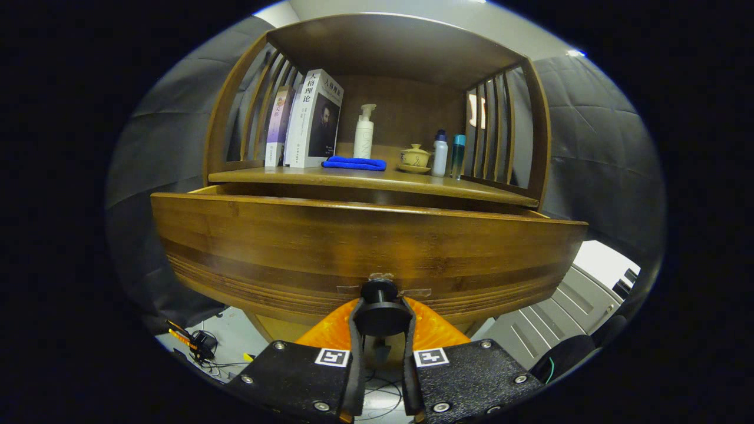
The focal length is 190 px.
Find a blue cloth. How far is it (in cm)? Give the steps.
Pixel: (336, 162)
Edge pixels: (323, 161), (386, 165)
Size in pixels = sqrt((386 - 323)^2 + (165 - 161)^2) = 63 px
Actual size: about 13.8 cm
Distance from the camera = focal length * actual size / size in pixels = 190 * 13.8 / 63 = 41.6 cm
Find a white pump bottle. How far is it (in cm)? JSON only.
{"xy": [365, 125], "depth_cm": 40.9}
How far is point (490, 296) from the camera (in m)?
0.153
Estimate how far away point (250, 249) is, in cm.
12.2
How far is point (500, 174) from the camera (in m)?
0.358
